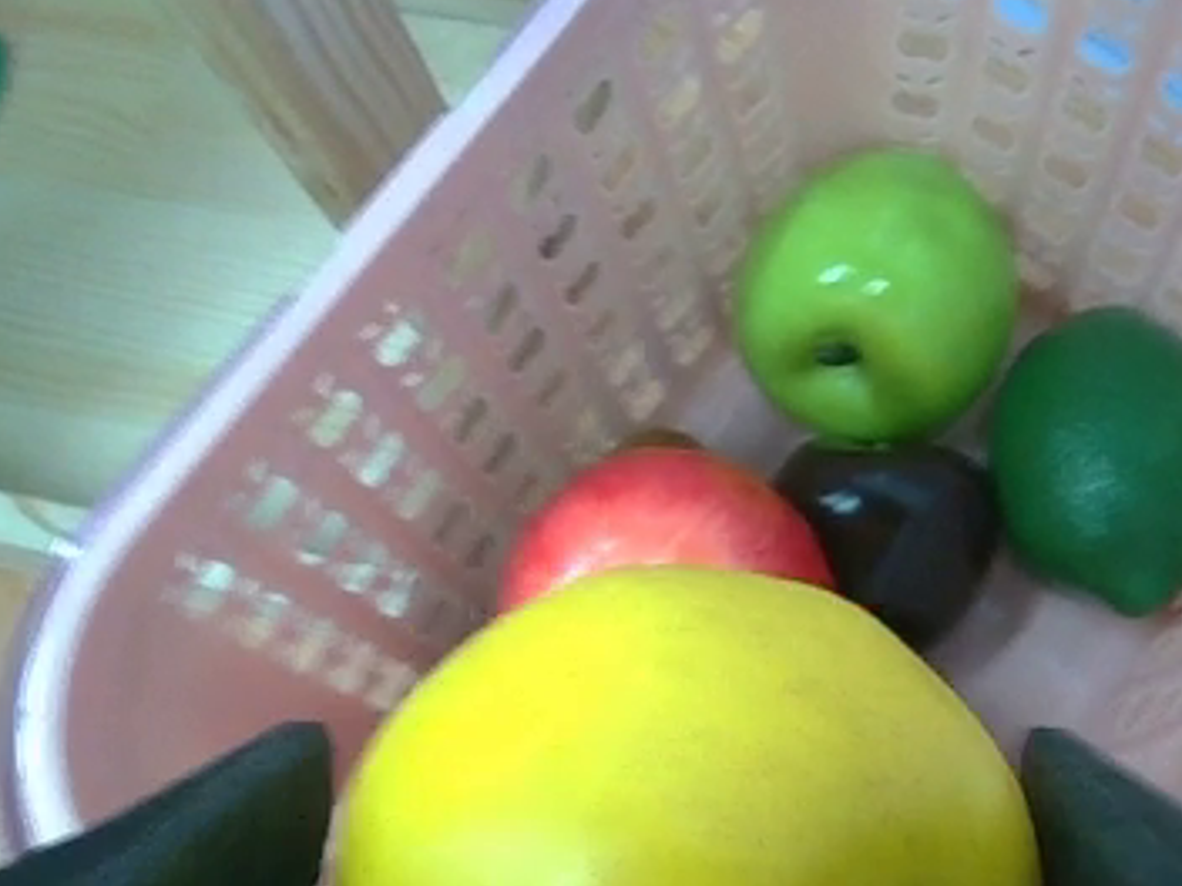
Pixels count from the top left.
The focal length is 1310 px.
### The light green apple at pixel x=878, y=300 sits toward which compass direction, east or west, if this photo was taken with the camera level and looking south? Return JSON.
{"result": "west"}

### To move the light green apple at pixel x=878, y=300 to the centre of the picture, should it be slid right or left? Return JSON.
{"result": "left"}

